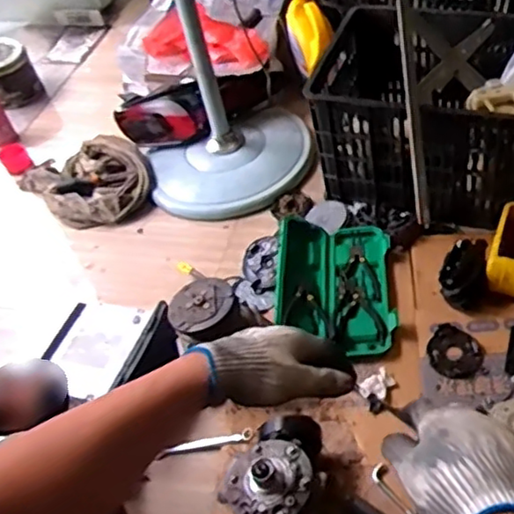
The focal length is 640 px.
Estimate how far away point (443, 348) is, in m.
1.100
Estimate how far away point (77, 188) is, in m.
1.426
